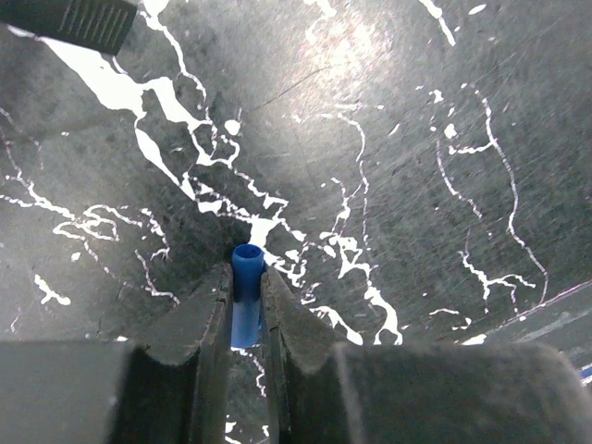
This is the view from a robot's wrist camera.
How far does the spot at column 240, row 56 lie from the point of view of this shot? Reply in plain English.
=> Roughly 11.5 cm from the viewpoint.
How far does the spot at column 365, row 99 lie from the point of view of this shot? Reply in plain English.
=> Roughly 12.9 cm from the viewpoint.
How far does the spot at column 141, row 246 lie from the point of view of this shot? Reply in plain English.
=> Roughly 13.7 cm from the viewpoint.
